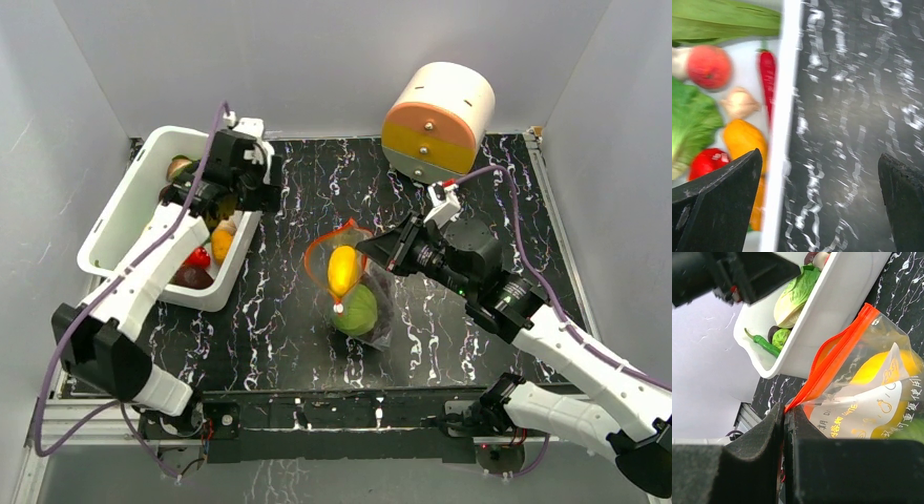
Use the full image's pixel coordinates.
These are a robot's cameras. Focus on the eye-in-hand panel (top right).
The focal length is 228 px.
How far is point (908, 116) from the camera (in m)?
0.377
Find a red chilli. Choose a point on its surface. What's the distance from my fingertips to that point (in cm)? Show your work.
Where the fingertips would meet: pixel (818, 156), depth ≈ 14.9 cm
Red chilli: pixel (767, 78), depth ≈ 35.0 cm
Ahead = object depth - fingertip depth = 35.0 - 14.9 = 20.1 cm
Right of the fingertips ≈ -8.1 cm
Down from the fingertips ≈ -9.5 cm
Distance = √(ahead² + right² + down²) = √(20.1² + (-8.1)² + (-9.5)²) = 23.7 cm
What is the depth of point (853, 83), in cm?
37.6
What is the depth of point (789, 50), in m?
0.231
